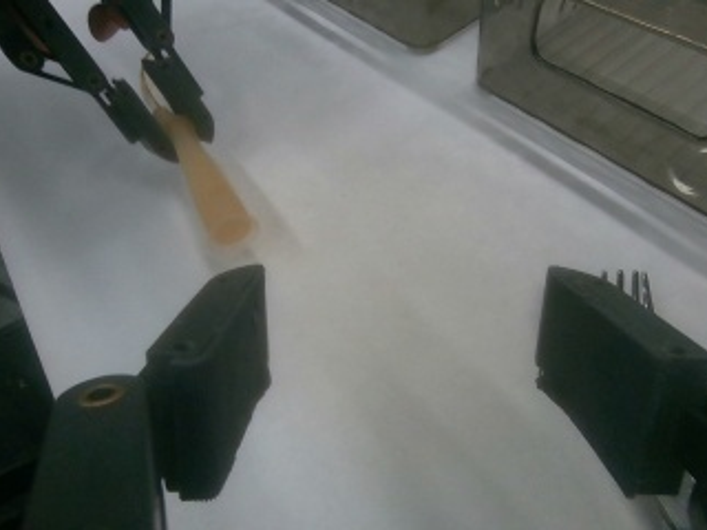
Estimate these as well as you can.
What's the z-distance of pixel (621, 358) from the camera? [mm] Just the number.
74
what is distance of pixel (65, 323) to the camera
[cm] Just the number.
20
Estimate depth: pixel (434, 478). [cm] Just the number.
15
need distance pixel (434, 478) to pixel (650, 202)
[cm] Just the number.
14
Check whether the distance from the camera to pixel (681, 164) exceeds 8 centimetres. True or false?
True.
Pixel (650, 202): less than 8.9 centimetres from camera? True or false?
False.
